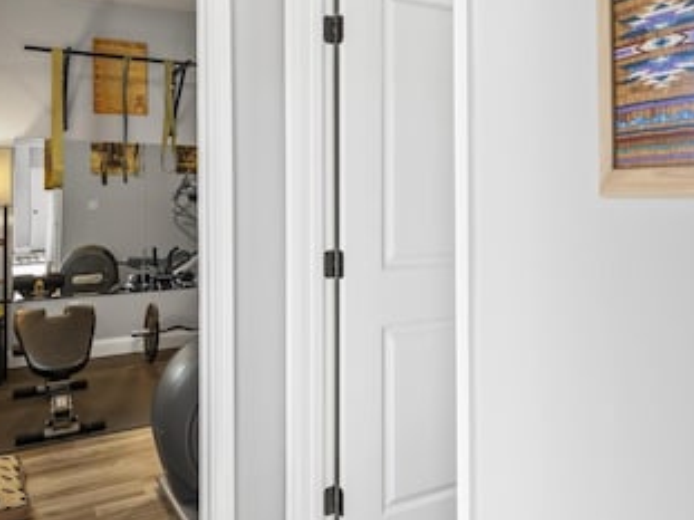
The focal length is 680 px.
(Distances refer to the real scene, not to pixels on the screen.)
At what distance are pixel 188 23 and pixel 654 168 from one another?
5530mm

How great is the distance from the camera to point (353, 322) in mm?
2316

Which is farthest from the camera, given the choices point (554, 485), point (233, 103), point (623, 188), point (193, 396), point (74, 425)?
point (74, 425)

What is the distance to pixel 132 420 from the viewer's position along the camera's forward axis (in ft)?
14.4

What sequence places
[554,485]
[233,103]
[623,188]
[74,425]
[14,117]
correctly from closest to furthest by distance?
[623,188], [554,485], [233,103], [74,425], [14,117]

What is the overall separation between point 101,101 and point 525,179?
5181 mm

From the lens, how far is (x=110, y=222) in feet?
19.4

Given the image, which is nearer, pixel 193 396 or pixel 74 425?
pixel 193 396

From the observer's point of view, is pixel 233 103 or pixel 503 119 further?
pixel 233 103

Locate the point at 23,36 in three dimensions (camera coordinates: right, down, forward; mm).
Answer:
(-2473, -1739, 5397)

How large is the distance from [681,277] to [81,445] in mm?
3729

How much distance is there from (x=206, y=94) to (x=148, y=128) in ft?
13.1

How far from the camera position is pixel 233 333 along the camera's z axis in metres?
2.25

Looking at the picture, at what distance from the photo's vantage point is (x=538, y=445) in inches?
47.3

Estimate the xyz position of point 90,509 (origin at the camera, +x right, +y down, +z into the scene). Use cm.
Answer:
(-107, 104, 318)

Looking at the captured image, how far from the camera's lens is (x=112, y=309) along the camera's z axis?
5.88 meters

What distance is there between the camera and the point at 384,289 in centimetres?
236

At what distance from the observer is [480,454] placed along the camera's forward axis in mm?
1378

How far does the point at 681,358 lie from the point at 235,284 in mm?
1570

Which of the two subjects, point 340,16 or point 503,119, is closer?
point 503,119

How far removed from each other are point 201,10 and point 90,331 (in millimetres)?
2547

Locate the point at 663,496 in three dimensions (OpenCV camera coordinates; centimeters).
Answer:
(44, 33, 95)

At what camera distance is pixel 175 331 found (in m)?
6.08
